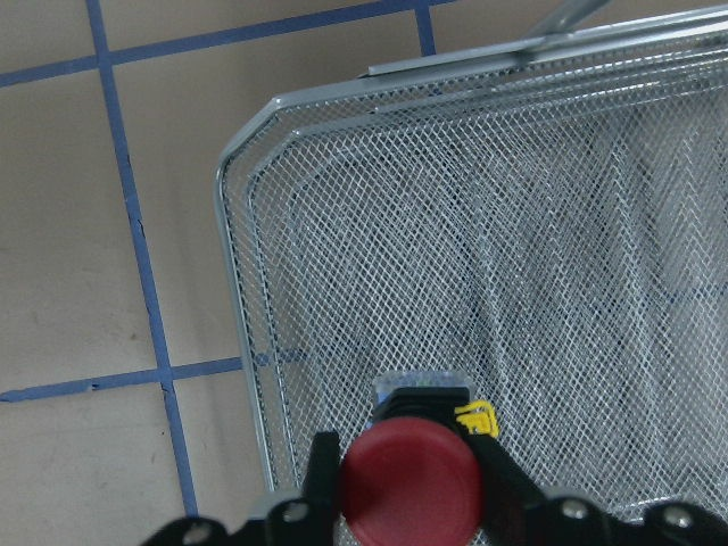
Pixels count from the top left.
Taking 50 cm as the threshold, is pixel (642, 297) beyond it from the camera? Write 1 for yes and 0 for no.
0
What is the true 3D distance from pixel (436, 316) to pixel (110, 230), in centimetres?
25.2 cm
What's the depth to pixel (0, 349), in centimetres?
40.8 cm
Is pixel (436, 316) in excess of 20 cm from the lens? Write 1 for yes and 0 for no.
1
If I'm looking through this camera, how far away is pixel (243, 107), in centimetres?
38.4 cm
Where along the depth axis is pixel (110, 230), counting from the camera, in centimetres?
39.6 cm
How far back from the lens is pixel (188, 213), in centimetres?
39.2 cm
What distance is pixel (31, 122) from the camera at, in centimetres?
39.2 cm
